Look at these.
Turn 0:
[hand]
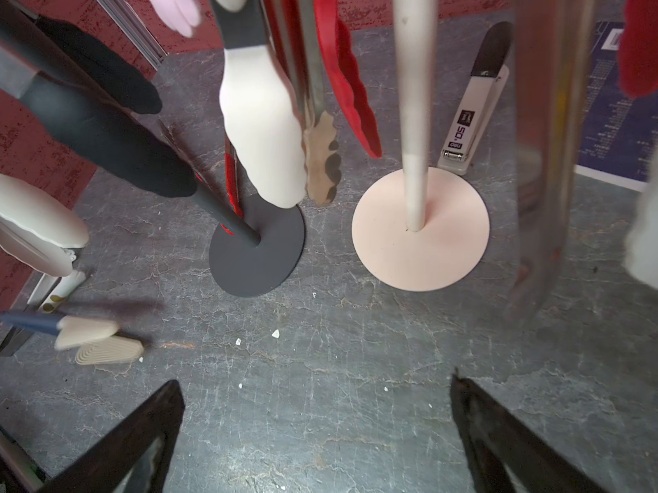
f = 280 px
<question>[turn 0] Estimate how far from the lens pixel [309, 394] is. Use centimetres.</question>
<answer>approx. 28.0 cm</answer>
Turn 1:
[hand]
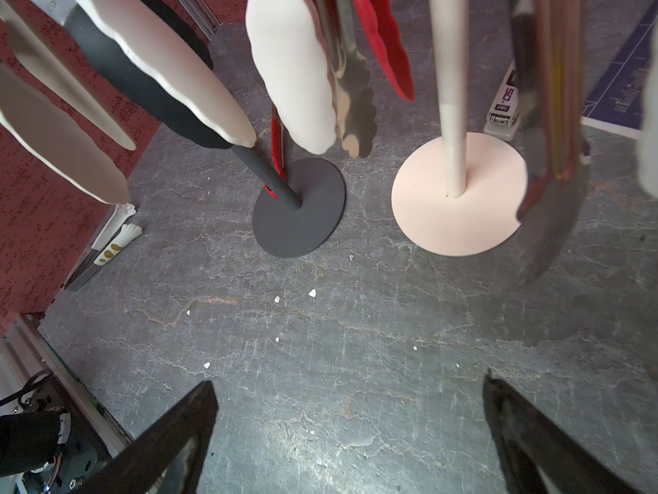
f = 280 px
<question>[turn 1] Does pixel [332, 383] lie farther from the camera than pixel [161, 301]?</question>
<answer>no</answer>
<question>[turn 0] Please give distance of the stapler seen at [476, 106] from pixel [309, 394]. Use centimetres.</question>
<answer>approx. 32.5 cm</answer>
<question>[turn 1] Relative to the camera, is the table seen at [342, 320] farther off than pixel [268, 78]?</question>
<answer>yes</answer>
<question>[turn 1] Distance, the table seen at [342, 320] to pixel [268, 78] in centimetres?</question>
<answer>approx. 22.7 cm</answer>
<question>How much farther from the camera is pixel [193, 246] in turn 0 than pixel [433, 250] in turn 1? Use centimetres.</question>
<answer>11.2 cm</answer>
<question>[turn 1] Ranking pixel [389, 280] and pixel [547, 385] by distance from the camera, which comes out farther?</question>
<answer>pixel [389, 280]</answer>
